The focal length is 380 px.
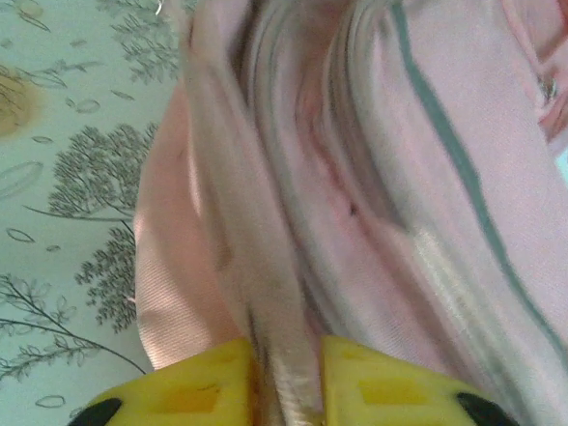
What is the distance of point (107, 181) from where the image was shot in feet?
0.49

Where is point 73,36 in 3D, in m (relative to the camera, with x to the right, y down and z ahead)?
(-0.087, -0.073, 0.155)

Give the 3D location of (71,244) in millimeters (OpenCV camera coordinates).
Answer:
(-80, 12, 140)

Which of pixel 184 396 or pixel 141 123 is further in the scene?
pixel 141 123

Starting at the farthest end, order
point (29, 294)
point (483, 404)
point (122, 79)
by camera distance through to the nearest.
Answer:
point (122, 79), point (29, 294), point (483, 404)

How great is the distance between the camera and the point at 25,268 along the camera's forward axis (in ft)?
0.43

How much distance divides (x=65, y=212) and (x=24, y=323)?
0.04m

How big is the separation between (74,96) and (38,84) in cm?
1.3

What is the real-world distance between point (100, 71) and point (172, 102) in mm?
31

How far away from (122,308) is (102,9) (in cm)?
12.8

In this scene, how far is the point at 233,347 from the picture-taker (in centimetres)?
8.3

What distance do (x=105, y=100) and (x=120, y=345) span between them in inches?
3.91

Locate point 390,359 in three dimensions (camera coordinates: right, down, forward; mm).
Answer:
(22, 30, 76)

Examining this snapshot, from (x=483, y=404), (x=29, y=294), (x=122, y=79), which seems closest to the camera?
(x=483, y=404)

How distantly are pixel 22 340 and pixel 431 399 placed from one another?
0.435ft

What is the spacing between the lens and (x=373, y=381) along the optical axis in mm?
71

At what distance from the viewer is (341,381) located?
0.225 feet

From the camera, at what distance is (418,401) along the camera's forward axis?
0.06 metres

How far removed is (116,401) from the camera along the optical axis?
0.06m

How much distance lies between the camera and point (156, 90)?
16.8cm

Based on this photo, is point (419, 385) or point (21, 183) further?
point (21, 183)

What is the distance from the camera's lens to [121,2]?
0.551 ft

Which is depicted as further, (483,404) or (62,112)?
(62,112)
